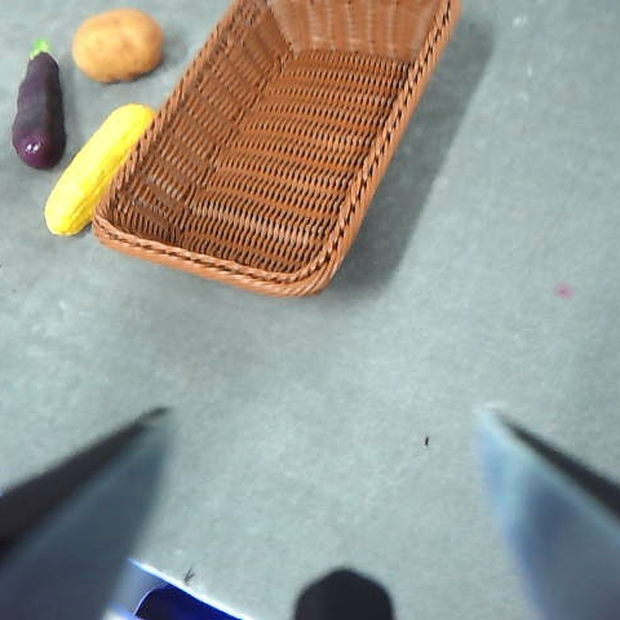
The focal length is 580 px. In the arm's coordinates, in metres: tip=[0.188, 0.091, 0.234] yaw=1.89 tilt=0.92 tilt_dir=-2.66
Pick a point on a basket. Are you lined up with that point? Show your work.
Basket: pixel (358, 180)
Spot straight below the gripper: (417, 557)
Error right in the image ≈ -0.019 m
Error up in the image ≈ 0.214 m
Image right, in the arm's axes = (cos(yaw), sin(yaw)) = (cos(1.89), sin(1.89)) = (-0.314, 0.949)
Image up, in the arm's axes = (-sin(yaw), cos(yaw)) = (-0.949, -0.314)
Move = error right * image right + error up * image up = -0.019 * (-0.314, 0.949) + 0.214 * (-0.949, -0.314) = (-0.197, -0.085) m
Target = tip + move = (0.188, 0.091) + (-0.197, -0.085) = (-0.009, 0.006) m
Length of the move = sqrt((-0.197)^2 + (-0.085)^2) = 0.215 m
Lined up (within 0.02 m)? 0.215 >= 0.02, so no
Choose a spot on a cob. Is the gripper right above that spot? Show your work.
Cob: pixel (96, 169)
Spot straight below the gripper: (417, 557)
Error right in the image ≈ -0.239 m
Error up in the image ≈ 0.290 m
Image right, in the arm's axes = (cos(yaw), sin(yaw)) = (cos(1.89), sin(1.89)) = (-0.314, 0.949)
Image up, in the arm's axes = (-sin(yaw), cos(yaw)) = (-0.949, -0.314)
Move = error right * image right + error up * image up = -0.239 * (-0.314, 0.949) + 0.290 * (-0.949, -0.314) = (-0.200, -0.318) m
Target = tip + move = (0.188, 0.091) + (-0.200, -0.318) = (-0.012, -0.227) m
Length of the move = sqrt((-0.200)^2 + (-0.318)^2) = 0.376 m
Lined up (within 0.02 m)? 0.376 >= 0.02, so no
